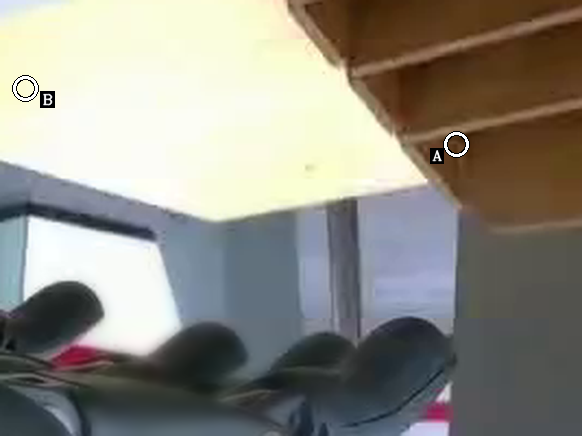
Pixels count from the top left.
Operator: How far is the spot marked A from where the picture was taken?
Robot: 24.4 centimeters.
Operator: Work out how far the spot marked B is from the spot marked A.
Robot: 34.1 centimeters.
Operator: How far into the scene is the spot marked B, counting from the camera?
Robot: 52.0 centimeters.
